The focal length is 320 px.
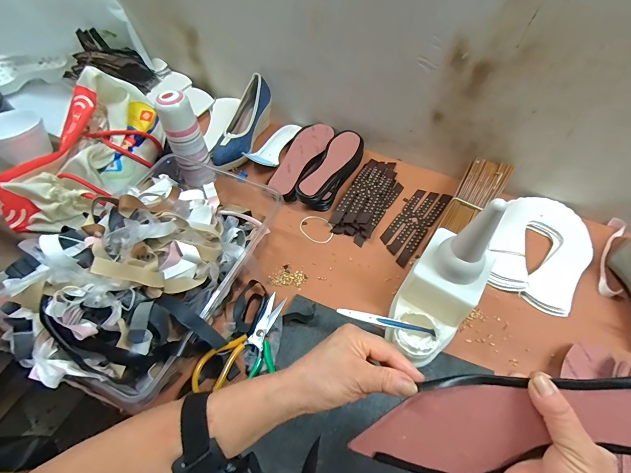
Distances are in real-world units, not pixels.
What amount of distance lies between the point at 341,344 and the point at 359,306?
0.285 m

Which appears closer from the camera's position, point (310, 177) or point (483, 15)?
point (483, 15)

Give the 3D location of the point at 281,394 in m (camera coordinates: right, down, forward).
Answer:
(-0.028, 0.131, 0.266)

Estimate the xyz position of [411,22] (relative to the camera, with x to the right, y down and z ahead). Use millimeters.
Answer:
(165, -369, 550)

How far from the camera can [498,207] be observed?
0.375 m

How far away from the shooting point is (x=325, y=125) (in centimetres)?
78.8

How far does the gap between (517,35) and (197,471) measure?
697 millimetres

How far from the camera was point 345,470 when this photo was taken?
0.421 m

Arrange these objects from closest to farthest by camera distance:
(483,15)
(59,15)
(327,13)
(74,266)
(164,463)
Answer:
(164,463) < (74,266) < (483,15) < (327,13) < (59,15)

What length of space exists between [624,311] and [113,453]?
2.486 feet

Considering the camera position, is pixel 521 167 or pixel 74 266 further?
pixel 521 167

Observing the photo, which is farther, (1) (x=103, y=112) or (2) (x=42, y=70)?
(2) (x=42, y=70)

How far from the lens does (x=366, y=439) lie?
11.60 inches

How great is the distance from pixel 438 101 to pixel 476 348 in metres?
0.464

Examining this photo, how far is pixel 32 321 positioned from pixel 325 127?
658 mm

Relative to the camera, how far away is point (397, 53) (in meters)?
0.603

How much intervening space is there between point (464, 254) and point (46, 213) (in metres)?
0.726

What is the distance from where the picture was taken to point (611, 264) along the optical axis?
58.4cm

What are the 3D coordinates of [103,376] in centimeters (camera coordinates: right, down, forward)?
(-26.0, 17.2, 39.3)

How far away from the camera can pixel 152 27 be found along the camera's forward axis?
788 millimetres

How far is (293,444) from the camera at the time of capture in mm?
435

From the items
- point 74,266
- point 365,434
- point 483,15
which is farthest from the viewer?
point 483,15

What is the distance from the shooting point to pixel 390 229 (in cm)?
65.1
